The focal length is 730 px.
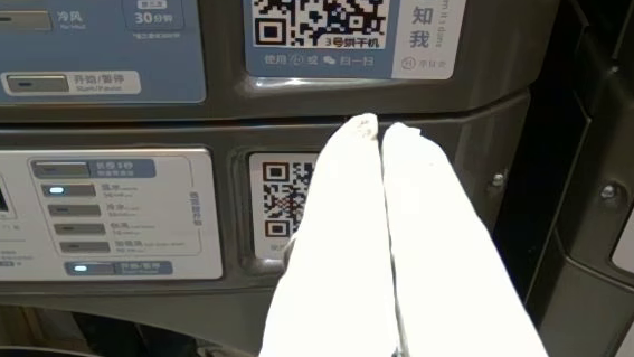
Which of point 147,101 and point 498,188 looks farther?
point 498,188

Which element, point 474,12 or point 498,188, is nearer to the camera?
point 474,12

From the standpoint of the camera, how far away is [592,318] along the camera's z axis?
1.654ft

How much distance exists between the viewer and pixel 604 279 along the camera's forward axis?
479 millimetres

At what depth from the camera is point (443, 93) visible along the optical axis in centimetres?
36.9

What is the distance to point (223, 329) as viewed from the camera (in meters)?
0.491

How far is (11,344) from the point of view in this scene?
0.522 m

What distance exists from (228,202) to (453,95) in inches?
5.34

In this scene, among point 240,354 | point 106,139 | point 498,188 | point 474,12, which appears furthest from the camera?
point 240,354

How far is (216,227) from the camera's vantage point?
0.422 m

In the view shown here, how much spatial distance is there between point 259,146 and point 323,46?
0.067 metres

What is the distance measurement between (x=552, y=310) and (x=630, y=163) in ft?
0.474

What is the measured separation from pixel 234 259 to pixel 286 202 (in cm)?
5.3

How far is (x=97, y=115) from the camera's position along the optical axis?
363mm

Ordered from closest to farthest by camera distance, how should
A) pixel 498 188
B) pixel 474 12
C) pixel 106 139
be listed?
pixel 474 12 < pixel 106 139 < pixel 498 188

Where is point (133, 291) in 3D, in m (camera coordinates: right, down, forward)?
(-0.114, 0.070, 0.457)

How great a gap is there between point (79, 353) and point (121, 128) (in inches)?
9.14

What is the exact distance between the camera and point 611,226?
45.3 centimetres

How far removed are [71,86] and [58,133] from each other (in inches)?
1.33

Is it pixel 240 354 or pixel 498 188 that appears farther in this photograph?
pixel 240 354

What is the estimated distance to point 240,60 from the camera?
35.0cm

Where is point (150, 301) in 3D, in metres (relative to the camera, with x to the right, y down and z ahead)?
(-0.105, 0.078, 0.465)

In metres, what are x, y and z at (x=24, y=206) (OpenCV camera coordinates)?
(-0.160, 0.015, 0.403)
